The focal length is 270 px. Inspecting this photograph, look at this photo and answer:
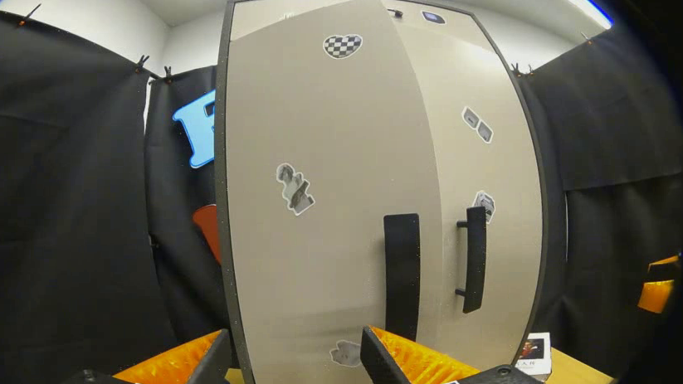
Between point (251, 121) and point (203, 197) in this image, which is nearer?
point (251, 121)

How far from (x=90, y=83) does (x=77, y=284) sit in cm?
75.5

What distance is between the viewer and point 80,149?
518 millimetres

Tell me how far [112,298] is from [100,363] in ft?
0.921

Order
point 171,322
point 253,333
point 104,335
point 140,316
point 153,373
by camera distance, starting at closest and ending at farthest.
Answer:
point 153,373
point 253,333
point 104,335
point 140,316
point 171,322

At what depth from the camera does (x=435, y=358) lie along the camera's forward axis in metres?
0.097

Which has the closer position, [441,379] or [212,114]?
[441,379]

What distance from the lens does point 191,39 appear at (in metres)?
1.383

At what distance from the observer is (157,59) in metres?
1.308

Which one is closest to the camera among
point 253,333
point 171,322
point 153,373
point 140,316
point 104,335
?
point 153,373

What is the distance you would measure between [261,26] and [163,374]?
51.4 centimetres

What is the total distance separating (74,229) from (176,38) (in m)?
1.753

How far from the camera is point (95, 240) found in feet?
1.799

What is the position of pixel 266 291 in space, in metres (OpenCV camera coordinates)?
(-0.091, 0.142, 0.301)

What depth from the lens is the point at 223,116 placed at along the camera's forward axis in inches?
13.22

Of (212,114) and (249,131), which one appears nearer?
(249,131)

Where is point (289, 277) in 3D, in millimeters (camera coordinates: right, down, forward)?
(-60, 115, 295)

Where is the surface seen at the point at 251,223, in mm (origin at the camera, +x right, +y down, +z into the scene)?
(-112, 44, 313)

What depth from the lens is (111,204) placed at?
639 mm

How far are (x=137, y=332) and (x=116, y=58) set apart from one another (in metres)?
1.178

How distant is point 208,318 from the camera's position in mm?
870

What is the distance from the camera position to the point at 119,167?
691 millimetres

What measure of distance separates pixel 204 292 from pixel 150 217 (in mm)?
407
